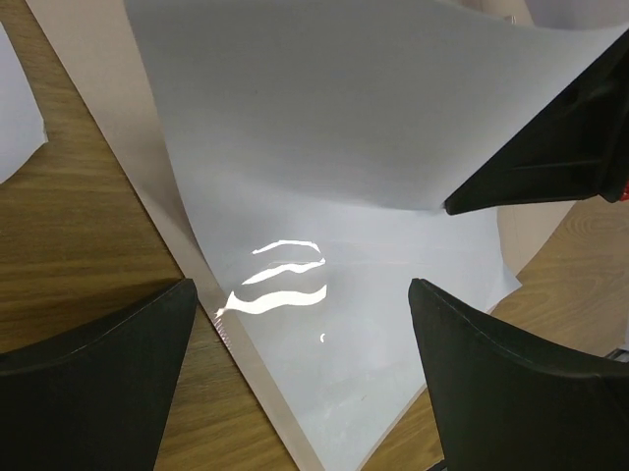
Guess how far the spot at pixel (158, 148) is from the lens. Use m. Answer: Looks like 0.140 m.
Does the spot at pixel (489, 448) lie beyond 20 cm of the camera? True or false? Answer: false
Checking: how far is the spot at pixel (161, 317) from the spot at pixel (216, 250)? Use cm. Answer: Estimated: 4.6 cm.
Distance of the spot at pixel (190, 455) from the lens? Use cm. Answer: 16.2 cm.
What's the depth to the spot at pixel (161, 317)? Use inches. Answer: I'd say 4.7 in.
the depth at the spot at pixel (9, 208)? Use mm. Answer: Somewhere near 115 mm.
